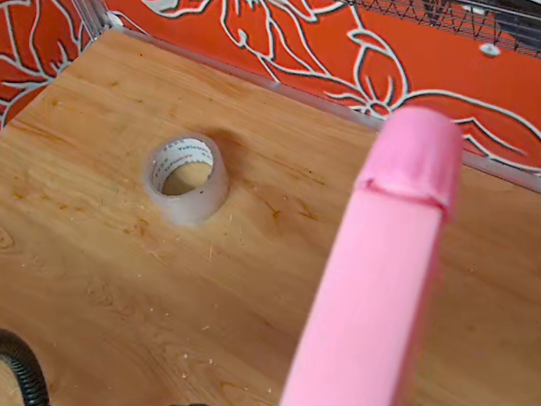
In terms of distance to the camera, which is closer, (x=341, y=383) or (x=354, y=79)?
(x=341, y=383)

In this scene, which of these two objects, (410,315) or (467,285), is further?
(467,285)

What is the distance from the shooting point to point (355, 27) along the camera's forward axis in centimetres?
58.0

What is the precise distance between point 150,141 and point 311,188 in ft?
0.755

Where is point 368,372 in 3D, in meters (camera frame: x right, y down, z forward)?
(0.013, 0.021, 0.070)

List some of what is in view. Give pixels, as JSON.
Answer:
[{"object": "all-pink plastic trigger nozzle", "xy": [357, 331]}]

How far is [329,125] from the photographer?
0.656 m

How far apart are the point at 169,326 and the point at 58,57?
0.510 metres

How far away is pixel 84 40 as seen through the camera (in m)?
0.878

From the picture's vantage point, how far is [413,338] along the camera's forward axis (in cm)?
7.1

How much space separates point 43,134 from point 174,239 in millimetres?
271

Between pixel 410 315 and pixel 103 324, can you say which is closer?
pixel 410 315

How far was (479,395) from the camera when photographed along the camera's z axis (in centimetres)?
46.8

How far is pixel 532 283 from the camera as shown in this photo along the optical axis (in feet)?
1.674

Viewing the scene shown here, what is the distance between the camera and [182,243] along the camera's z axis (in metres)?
0.602

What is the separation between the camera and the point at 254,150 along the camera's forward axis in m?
0.656

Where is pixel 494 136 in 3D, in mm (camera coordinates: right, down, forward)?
(262, -73, 583)

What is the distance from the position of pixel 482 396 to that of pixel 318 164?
29.3 centimetres
